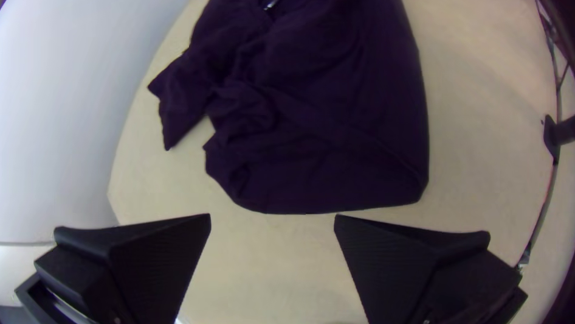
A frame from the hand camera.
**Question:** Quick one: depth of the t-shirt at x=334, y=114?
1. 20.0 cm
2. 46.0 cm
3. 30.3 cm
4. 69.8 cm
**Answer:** 1.

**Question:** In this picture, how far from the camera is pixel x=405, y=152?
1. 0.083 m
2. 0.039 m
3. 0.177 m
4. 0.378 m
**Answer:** 3.

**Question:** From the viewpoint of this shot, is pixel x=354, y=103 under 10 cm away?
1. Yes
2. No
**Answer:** 2.

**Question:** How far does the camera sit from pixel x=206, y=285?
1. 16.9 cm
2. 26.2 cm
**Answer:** 2.

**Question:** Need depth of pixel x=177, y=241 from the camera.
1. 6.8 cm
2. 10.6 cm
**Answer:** 1.

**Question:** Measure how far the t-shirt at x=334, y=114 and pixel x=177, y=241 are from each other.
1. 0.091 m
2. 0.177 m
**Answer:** 2.

